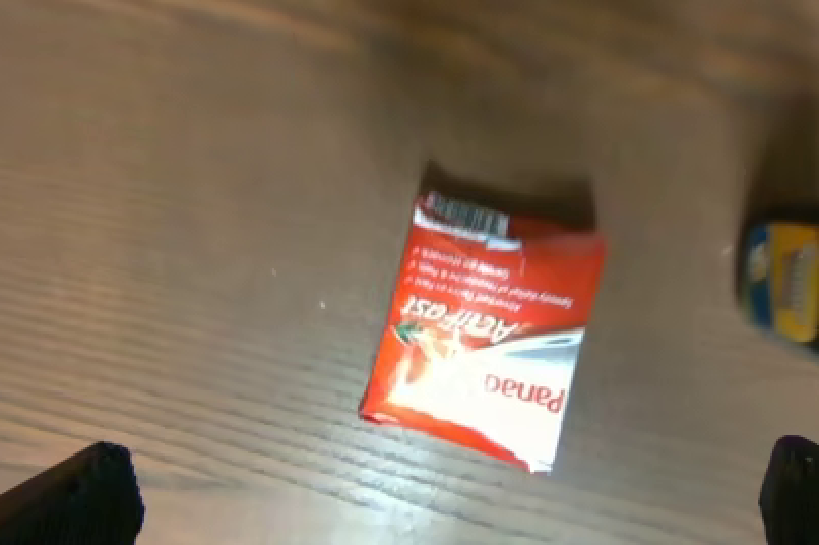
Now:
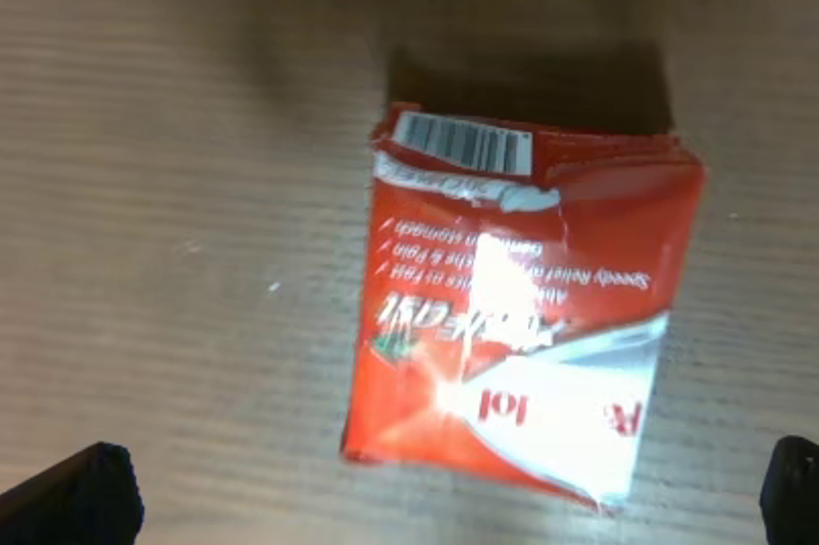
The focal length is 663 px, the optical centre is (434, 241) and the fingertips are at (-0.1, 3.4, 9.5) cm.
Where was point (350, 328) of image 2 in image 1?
[370, 338]
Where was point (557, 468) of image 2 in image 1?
[505, 435]
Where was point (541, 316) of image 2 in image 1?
[504, 319]
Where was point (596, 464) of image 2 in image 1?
[532, 433]
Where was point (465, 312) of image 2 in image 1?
[457, 312]
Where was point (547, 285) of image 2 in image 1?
[509, 299]
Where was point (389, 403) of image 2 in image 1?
[399, 373]
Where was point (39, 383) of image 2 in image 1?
[134, 360]
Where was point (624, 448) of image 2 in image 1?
[552, 422]
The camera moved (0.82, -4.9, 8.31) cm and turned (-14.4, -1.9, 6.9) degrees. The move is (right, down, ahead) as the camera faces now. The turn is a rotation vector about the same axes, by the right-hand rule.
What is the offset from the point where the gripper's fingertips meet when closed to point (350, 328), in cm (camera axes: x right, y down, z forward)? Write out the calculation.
In image 1: (370, 338)
Lens distortion: small
With the camera's turn undone = (370, 338) rotated by (14.4, 1.9, -6.9) degrees = (395, 176)
Disparity in y = 176 − 328 = -152 px
Pixels from centre = 176 − 241 = -65 px
Depth = (focal length × move down − pixels from centre × move ahead) ÷ disparity = (663 × (-4.9) − (-65) × 8.31) ÷ (-152) = (-3248.7 − (-540.15)) ÷ (-152) = -2708.55 ÷ (-152) = 17.8 cm
Right of the camera = (x − centre x) × depth ÷ focal length = (350 − 434) × 17.8 ÷ 663 = -2.3 cm
Down from the camera = (y − centre y) × depth ÷ focal length = (328 − 241) × 17.8 ÷ 663 = 2.3 cm
From the fingertips = (right, down, depth) − fingertips = (-2.3, 2.3, 17.8) − (-0.1, 3.4, 9.5) = (-2.2, -1.1, 8.3) cm
Between the fingers? no
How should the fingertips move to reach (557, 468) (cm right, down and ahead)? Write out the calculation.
In image 1: (505, 435)
Lens distortion: small
With the camera's turn undone = (505, 435) rotated by (14.4, 1.9, -6.9) degrees = (536, 253)
Disparity in y = 253 − 468 = -215 px
Pixels from centre = 253 − 241 = 12 px
Depth = (focal length × move down − pixels from centre × move ahead) ÷ disparity = (663 × (-4.9) − 12 × 8.31) ÷ (-215) = (-3248.7 − 99.72) ÷ (-215) = -3348.42 ÷ (-215) = 15.6 cm
Right of the camera = (x − centre x) × depth ÷ focal length = (557 − 434) × 15.6 ÷ 663 = 2.9 cm
Down from the camera = (y − centre y) × depth ÷ focal length = (468 − 241) × 15.6 ÷ 663 = 5.3 cm
From the fingertips = (right, down, depth) − fingertips = (2.9, 5.3, 15.6) − (-0.1, 3.4, 9.5) = (3.0, 1.9, 6.1) cm
Between the fingers? no
